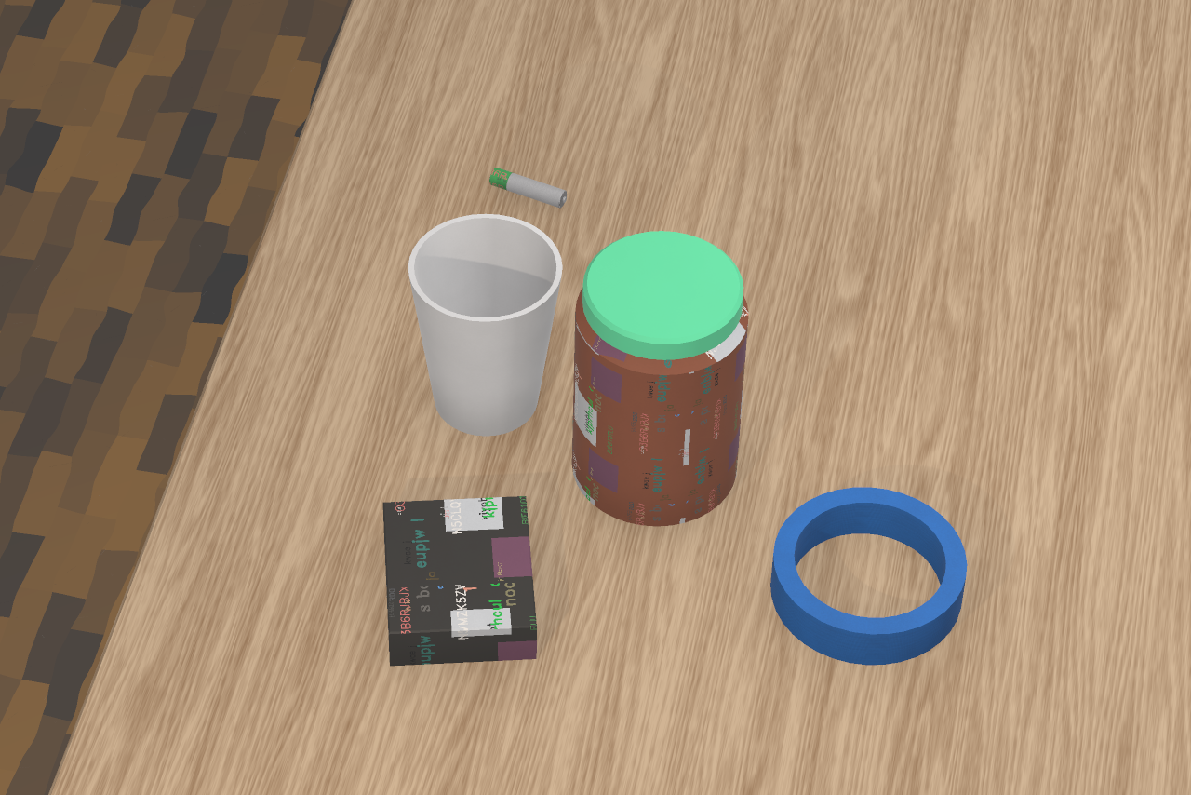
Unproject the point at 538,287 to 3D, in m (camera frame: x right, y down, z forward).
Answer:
(-0.030, -0.058, 1.710)

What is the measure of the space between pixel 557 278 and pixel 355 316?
16.1 cm

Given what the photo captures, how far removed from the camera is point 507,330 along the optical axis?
1.656 meters

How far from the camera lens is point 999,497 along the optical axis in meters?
1.703

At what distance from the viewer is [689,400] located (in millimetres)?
1612

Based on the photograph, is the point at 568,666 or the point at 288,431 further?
the point at 288,431

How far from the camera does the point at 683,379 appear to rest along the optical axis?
160.0cm

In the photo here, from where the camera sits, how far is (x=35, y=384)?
9.933ft

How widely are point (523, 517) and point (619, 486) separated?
52 mm

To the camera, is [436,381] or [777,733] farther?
[436,381]

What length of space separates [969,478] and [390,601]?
1.042 ft

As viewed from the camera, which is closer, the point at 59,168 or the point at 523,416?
the point at 523,416

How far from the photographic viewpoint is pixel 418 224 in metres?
1.836

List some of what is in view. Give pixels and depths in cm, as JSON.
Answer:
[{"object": "battery", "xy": [528, 187], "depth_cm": 184.5}, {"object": "jar", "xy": [658, 378], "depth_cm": 159.8}]

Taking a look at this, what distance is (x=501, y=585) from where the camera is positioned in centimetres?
162.1

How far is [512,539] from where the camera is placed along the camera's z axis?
1642mm

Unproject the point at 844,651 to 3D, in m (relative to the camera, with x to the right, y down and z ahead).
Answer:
(0.123, 0.125, 1.620)

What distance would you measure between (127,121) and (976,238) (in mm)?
1606
